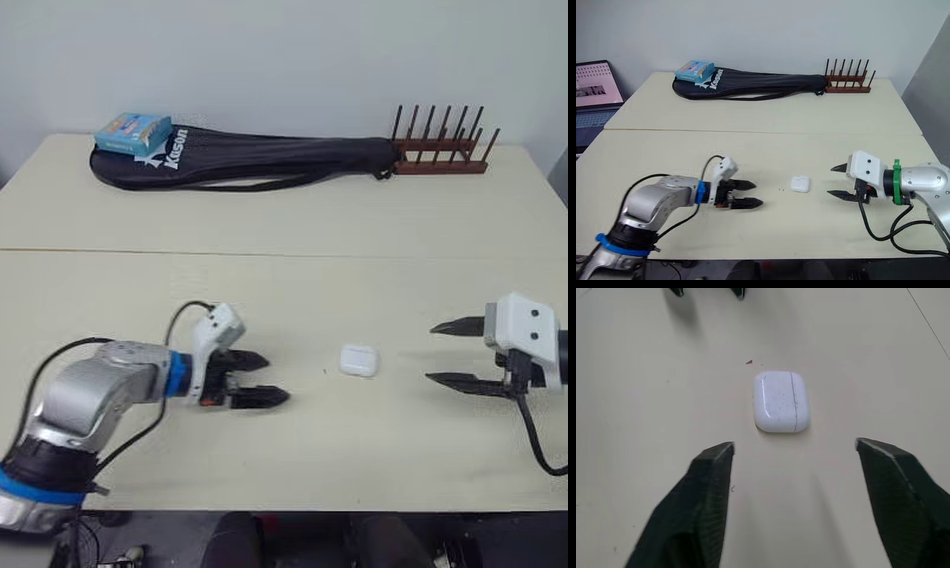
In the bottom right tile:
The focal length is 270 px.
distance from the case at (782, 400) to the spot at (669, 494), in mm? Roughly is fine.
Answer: 150
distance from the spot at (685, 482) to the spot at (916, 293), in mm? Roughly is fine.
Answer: 381
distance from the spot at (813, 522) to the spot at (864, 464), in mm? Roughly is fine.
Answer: 101
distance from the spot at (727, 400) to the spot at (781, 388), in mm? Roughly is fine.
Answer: 44
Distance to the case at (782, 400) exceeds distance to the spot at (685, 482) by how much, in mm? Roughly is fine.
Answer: 137
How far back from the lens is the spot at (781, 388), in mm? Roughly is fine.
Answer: 212
